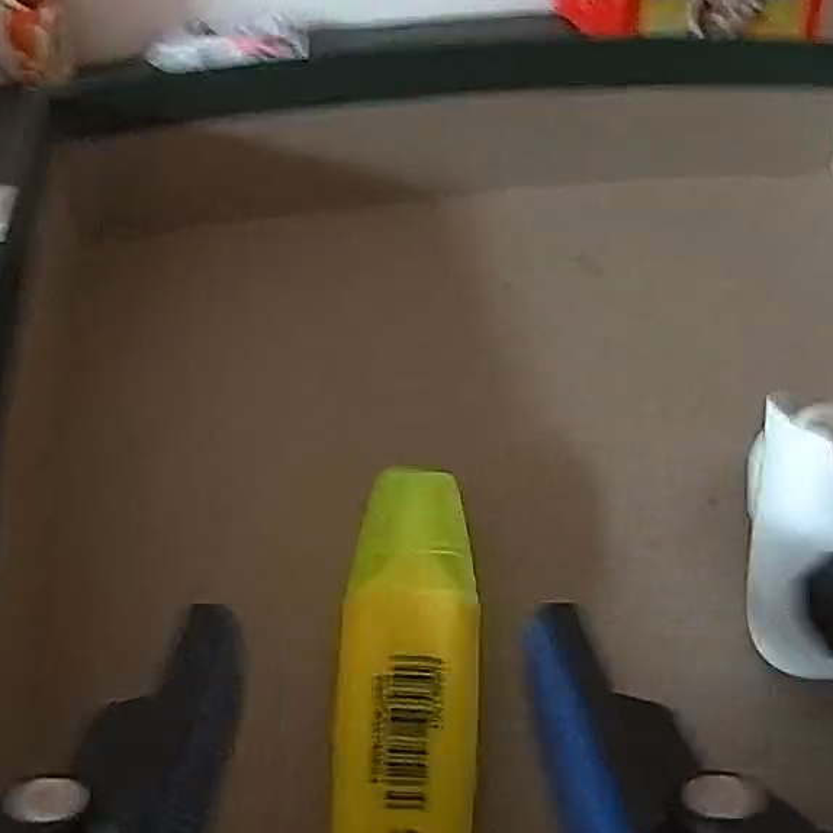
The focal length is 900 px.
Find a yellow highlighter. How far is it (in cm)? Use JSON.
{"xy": [407, 624], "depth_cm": 15.9}
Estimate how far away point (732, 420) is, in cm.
21.5
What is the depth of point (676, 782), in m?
0.081
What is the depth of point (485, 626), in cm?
17.6
